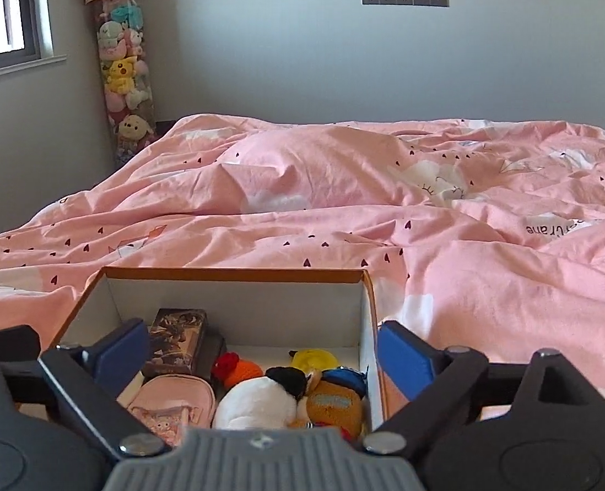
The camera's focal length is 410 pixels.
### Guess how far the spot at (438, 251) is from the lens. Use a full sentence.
In this image, the depth of the spot at (438, 251) is roughly 0.53 meters.

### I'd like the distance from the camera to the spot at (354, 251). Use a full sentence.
The z-distance from the camera to the spot at (354, 251) is 0.57 meters.

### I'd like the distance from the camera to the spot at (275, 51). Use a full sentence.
The depth of the spot at (275, 51) is 1.95 meters.

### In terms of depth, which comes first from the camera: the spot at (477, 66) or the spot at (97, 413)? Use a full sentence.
Between the spot at (97, 413) and the spot at (477, 66), the nearer to the camera turns out to be the spot at (97, 413).

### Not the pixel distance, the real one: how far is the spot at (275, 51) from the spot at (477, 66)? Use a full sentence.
The spot at (477, 66) lies at a distance from the spot at (275, 51) of about 1.05 meters.

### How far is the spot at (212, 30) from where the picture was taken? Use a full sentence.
The spot at (212, 30) sits 1.93 meters from the camera.

